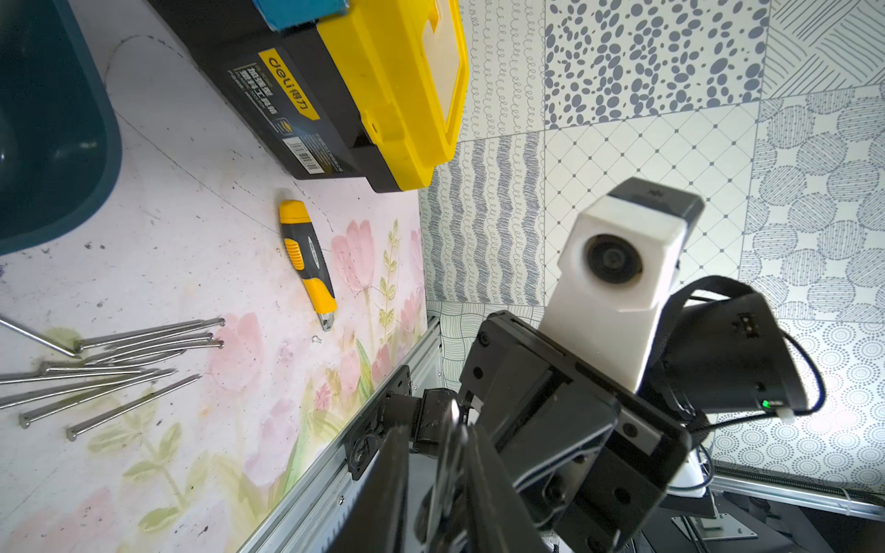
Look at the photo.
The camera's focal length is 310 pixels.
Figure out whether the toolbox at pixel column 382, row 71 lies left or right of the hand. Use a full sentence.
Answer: Relative to my fingers, the toolbox at pixel column 382, row 71 is on my left.
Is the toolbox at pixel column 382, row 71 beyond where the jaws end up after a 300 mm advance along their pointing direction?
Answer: No
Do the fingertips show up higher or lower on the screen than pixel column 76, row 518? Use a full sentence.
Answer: In the photo, the fingertips appear higher than pixel column 76, row 518.
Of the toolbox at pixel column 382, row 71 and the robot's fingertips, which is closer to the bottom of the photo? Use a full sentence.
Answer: The robot's fingertips are closer to the bottom edge than the toolbox at pixel column 382, row 71.
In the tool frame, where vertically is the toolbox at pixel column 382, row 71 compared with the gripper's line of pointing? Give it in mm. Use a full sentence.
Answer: In the end effector frame, the vertical misalignment between the approach axis and the toolbox at pixel column 382, row 71 is 105 mm up.
